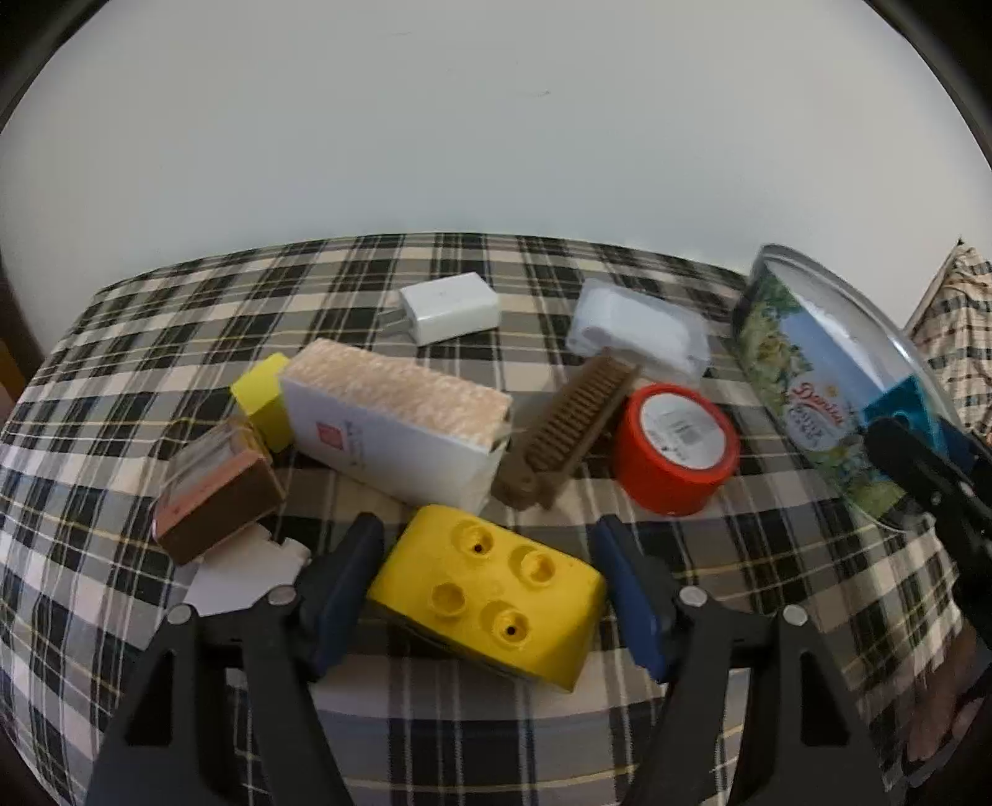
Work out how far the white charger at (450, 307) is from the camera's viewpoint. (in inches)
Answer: Depth: 7.5in.
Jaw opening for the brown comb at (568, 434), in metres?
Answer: roughly 0.025m
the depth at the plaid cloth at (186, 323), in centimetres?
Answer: That's 20.8cm.
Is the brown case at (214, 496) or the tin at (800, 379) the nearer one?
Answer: Should be the brown case.
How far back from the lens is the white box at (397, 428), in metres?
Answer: 0.109m.
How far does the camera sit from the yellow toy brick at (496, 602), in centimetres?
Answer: 8.5cm.
